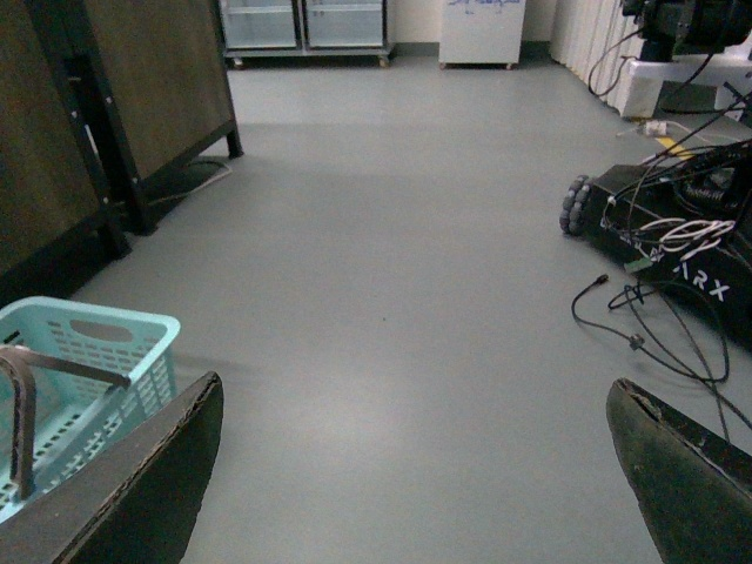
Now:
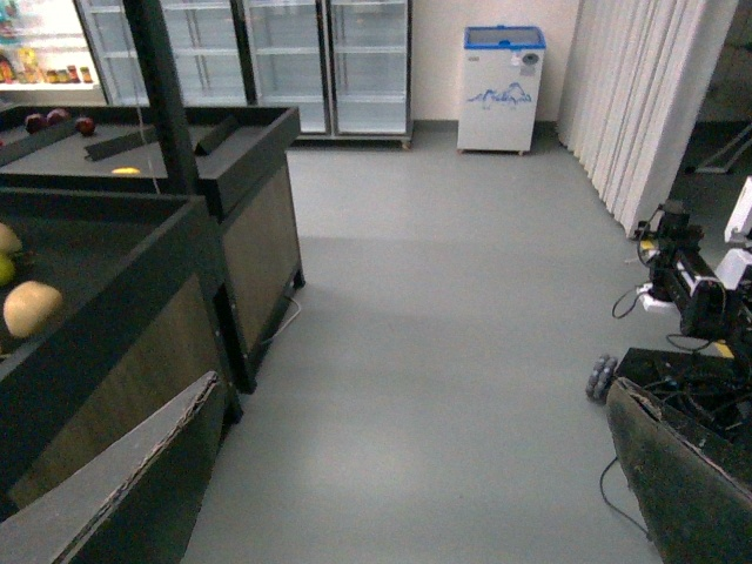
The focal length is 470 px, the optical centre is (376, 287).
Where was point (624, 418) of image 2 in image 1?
on the gripper
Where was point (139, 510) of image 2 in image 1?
on the gripper
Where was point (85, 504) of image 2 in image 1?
on the gripper
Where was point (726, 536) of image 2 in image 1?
on the gripper
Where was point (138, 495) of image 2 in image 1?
on the gripper
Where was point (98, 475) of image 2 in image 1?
on the gripper
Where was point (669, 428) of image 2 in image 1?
on the gripper
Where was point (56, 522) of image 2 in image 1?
on the gripper
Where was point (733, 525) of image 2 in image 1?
on the gripper
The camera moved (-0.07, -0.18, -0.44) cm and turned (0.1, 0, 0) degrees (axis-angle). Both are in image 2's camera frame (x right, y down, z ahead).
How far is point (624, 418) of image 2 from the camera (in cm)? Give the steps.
In image 1: it moves with the camera, so can't triangulate
Depth by eye ≈ 9.4 cm
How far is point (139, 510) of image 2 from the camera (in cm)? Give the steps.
In image 1: it moves with the camera, so can't triangulate
Depth by eye ≈ 7.1 cm
